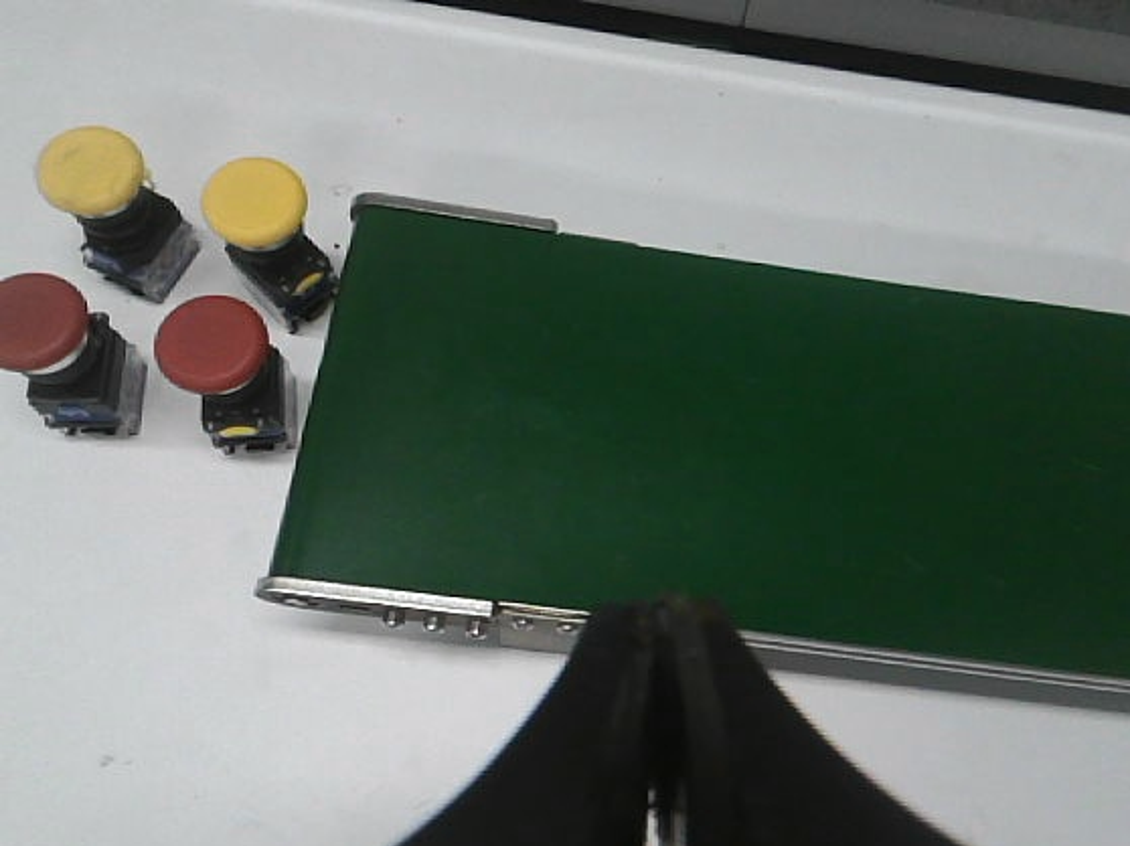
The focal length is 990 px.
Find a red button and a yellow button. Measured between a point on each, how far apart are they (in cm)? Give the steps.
Red button: pixel (213, 343), depth ~ 35.4 cm
Yellow button: pixel (254, 197), depth ~ 37.6 cm
Offset across the image ~ 5.7 cm
Depth offset = 37.6 - 35.4 = 2.2 cm
Distance = sqrt(offset across the image**2 + depth offset**2) = sqrt(5.7**2 + 2.2**2) = 6.1 cm
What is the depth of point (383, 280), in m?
0.378
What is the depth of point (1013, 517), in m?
0.372
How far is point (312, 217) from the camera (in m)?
0.460
